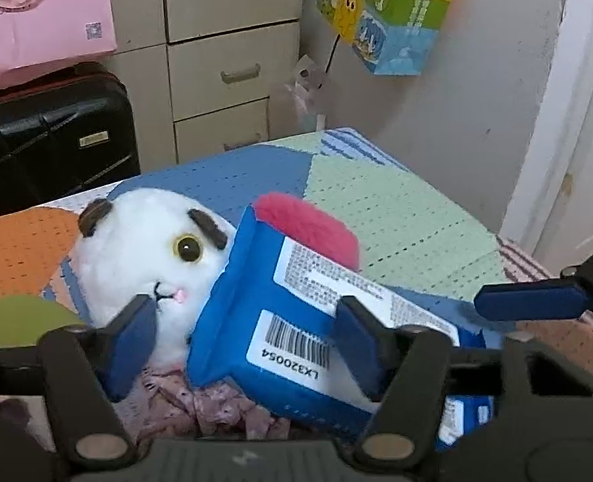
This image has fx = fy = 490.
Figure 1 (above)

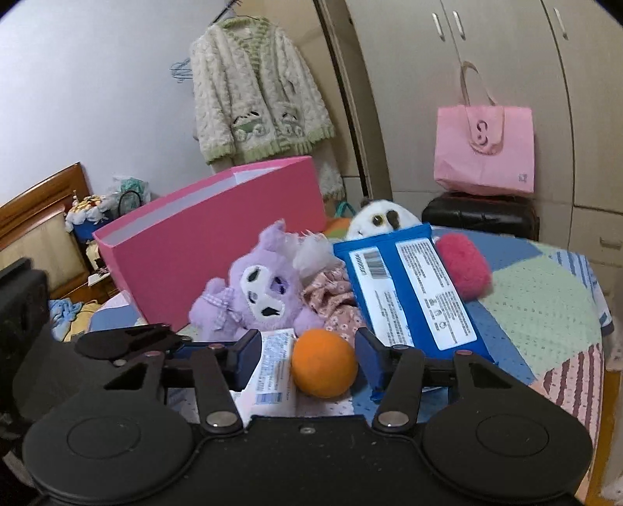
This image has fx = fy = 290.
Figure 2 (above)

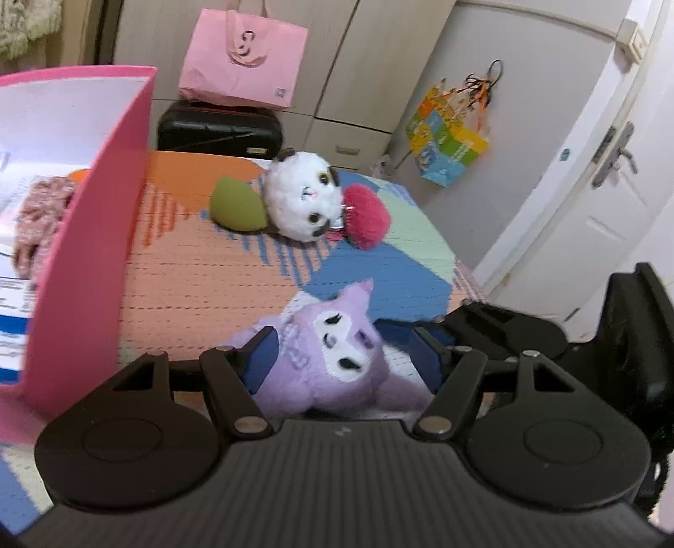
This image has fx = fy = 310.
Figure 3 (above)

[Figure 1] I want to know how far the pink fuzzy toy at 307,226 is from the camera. 22.6 cm.
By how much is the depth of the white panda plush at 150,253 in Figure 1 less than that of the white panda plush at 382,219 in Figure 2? 7.5 cm.
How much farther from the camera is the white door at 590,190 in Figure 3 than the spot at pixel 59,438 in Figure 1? 58.4 cm.
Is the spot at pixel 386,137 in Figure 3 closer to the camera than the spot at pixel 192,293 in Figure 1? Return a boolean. False
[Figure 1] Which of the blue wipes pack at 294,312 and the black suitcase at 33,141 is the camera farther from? The black suitcase.
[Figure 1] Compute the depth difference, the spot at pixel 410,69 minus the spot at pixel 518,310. 58.4 cm.
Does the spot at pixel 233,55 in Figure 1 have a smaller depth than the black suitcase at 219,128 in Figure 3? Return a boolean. False
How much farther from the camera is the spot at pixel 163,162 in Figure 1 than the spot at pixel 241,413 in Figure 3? 104.6 cm.
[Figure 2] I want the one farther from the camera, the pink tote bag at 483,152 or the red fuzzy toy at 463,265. The pink tote bag.
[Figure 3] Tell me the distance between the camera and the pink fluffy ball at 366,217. 29.4 cm.
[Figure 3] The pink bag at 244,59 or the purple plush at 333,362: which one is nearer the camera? The purple plush.
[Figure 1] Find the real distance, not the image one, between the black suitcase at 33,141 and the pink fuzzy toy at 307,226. 60.6 cm.
